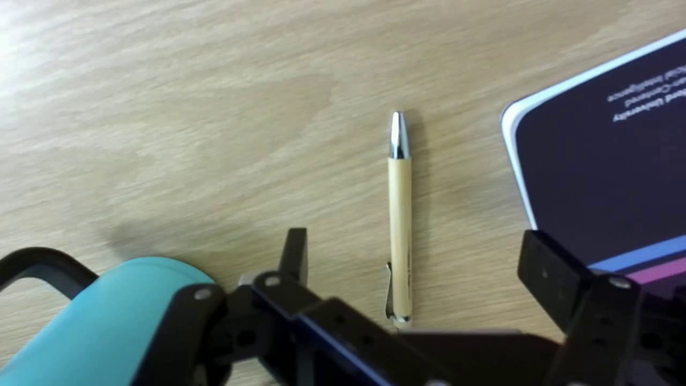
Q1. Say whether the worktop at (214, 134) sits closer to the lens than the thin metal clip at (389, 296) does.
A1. Yes

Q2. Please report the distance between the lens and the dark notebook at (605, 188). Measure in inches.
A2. ~7.1 inches

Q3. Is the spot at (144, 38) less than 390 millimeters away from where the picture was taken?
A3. Yes

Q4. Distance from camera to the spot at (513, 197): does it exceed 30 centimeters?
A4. No

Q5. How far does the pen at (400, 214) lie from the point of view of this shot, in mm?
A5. ~184 millimeters

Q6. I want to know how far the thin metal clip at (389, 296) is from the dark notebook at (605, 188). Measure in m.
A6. ~0.118 meters

